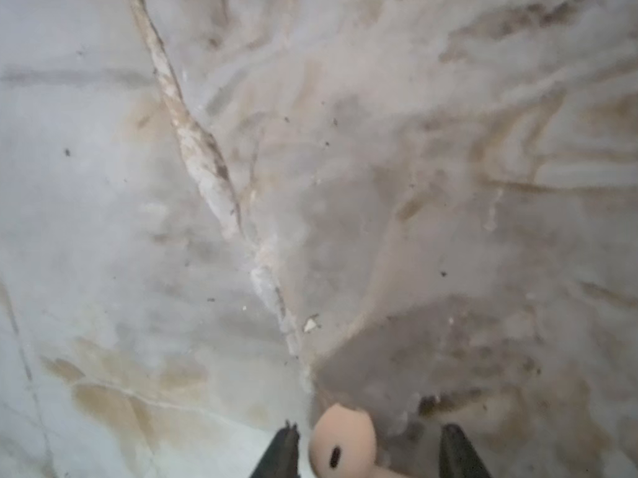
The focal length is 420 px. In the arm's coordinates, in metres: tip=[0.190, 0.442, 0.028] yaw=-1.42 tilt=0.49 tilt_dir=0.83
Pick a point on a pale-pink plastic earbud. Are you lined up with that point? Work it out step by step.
Pale-pink plastic earbud: pixel (343, 447)
Where the gripper would land: (364, 450)
Gap right in the image ≈ -0.005 m
Gap up in the image ≈ 0.000 m
Image right, in the arm's axes = (cos(yaw), sin(yaw)) = (cos(-1.42), sin(-1.42)) = (0.150, -0.989)
Image up, in the arm's axes = (-sin(yaw), cos(yaw)) = (0.989, 0.150)
Move = gap right * image right + gap up * image up = -0.005 * (0.150, -0.989) + 0.000 * (0.989, 0.150) = (-0.001, 0.005) m
New position = tip + move = (0.190, 0.442) + (-0.001, 0.005) = (0.189, 0.447) m
Distance to move = sqrt((-0.001)^2 + 0.005^2) = 0.005 m
Lined up (within 0.02 m)? 0.005 < 0.02, so yes
